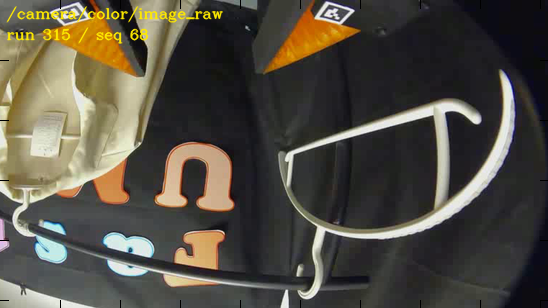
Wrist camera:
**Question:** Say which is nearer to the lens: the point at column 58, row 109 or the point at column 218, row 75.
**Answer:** The point at column 58, row 109

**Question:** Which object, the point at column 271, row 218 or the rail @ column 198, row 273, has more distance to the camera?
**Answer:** The point at column 271, row 218

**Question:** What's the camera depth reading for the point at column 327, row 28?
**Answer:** 9.3 cm

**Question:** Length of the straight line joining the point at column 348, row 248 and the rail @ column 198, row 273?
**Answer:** 58.2 cm

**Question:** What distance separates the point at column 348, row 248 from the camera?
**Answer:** 66.5 cm

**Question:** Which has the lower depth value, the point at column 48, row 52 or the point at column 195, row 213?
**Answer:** The point at column 48, row 52

